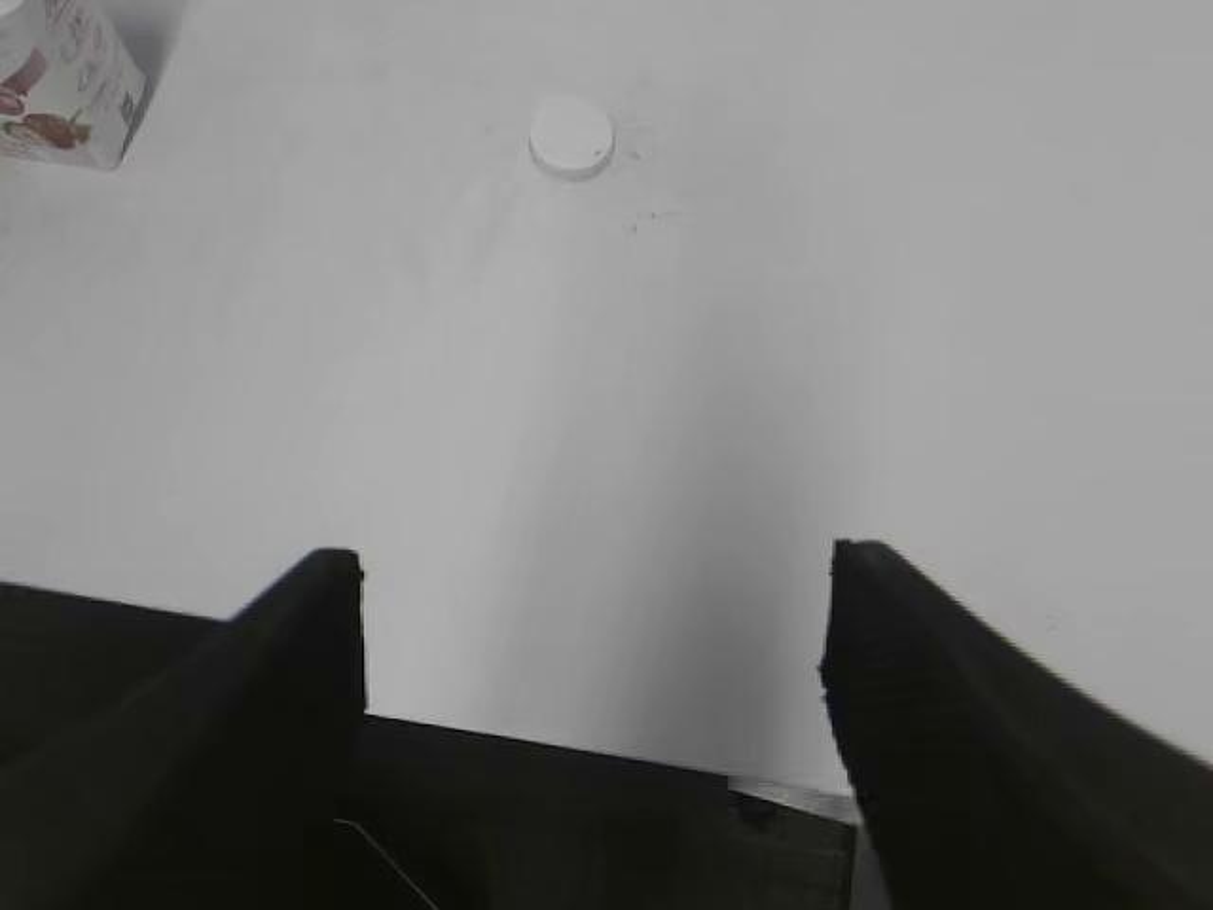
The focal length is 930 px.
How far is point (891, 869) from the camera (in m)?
0.104
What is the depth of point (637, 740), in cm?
33.8
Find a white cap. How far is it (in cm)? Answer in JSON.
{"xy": [571, 131], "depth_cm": 42.1}
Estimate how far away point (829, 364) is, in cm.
39.1
